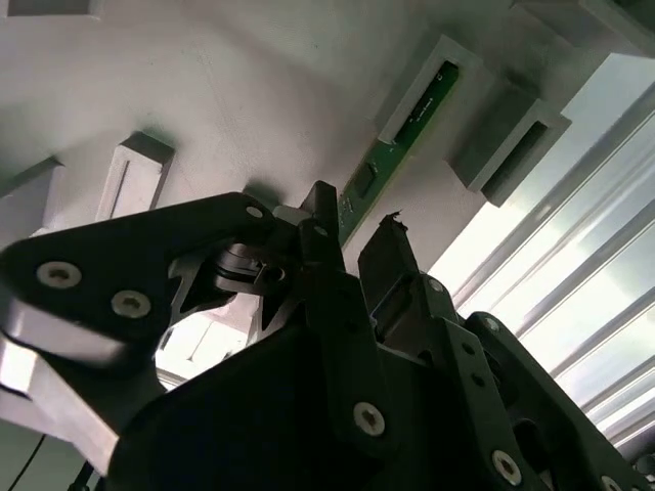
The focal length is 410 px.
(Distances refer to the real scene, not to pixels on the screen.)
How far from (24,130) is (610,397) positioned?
326mm

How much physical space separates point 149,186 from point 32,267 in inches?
3.84

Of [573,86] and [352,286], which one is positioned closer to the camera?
[352,286]

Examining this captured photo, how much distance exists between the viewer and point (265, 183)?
0.536 feet

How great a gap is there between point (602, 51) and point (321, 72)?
9.6 centimetres

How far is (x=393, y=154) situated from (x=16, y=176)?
0.448 feet

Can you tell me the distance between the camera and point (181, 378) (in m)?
0.239

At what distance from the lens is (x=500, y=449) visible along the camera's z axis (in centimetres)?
6.8

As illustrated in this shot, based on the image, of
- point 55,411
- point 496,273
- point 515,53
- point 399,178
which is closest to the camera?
point 55,411

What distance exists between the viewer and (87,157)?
6.28 inches

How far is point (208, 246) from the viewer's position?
0.301 feet

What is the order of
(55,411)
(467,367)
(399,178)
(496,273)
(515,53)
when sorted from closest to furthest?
(55,411)
(467,367)
(515,53)
(399,178)
(496,273)

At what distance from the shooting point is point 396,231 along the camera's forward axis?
0.480 ft

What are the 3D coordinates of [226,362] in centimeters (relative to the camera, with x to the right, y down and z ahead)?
(-1.7, 2.1, 7.1)

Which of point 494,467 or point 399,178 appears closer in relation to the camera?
point 494,467

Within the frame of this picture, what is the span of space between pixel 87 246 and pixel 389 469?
6.5 cm

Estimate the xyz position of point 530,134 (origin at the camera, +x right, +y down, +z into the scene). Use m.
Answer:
(0.068, -0.036, 0.133)

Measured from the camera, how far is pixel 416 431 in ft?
0.240

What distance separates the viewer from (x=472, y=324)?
0.385ft

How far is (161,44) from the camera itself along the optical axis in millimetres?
138

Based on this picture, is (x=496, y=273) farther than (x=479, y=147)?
Yes

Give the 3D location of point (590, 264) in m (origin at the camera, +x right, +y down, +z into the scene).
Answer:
(0.125, 0.010, 0.190)

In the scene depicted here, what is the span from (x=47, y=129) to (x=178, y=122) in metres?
0.052
